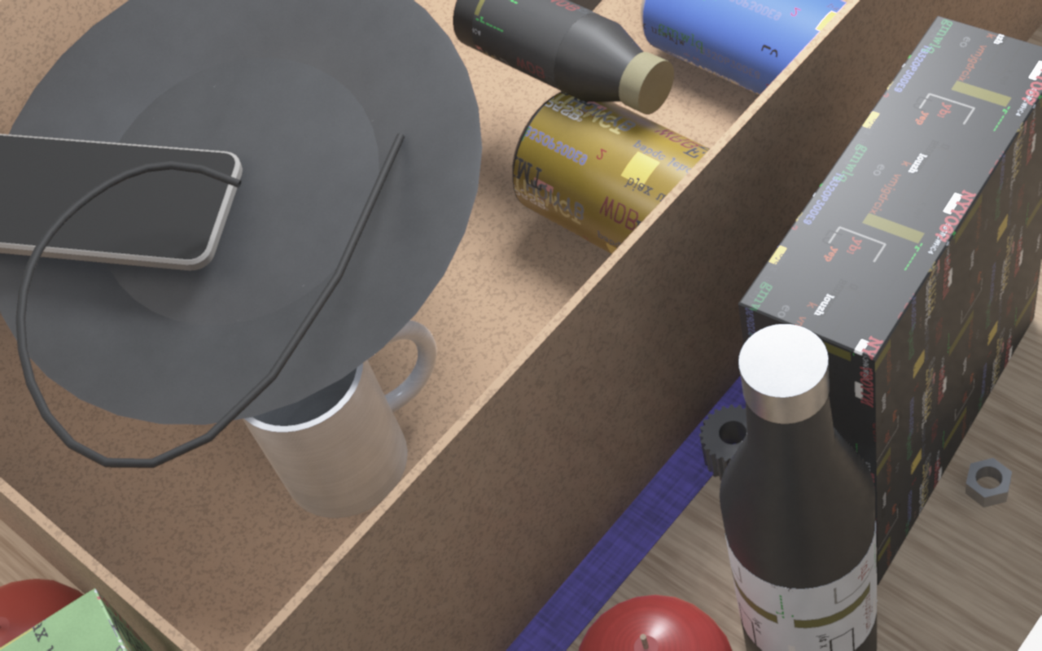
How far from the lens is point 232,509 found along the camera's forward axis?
2.659 feet

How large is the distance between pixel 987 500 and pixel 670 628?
178 millimetres

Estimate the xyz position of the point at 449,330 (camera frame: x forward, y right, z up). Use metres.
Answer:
(0.851, -0.039, -0.003)

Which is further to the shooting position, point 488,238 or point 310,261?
point 488,238

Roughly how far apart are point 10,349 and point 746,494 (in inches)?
19.98

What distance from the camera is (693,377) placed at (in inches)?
29.78

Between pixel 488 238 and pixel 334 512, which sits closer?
pixel 334 512

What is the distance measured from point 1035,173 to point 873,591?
19.5cm

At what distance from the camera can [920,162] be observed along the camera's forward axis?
2.028 ft

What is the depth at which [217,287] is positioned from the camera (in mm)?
778

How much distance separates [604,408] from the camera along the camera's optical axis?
69.7cm

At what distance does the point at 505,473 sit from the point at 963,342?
21.0cm

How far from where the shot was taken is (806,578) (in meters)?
0.59

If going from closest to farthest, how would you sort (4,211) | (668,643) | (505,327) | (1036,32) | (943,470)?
1. (668,643)
2. (943,470)
3. (4,211)
4. (505,327)
5. (1036,32)

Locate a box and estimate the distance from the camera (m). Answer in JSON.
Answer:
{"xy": [920, 261], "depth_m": 0.590}

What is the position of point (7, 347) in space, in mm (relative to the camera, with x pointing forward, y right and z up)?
(907, -303, -13)

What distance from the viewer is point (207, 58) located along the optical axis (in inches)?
32.81

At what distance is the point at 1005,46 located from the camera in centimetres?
64.5
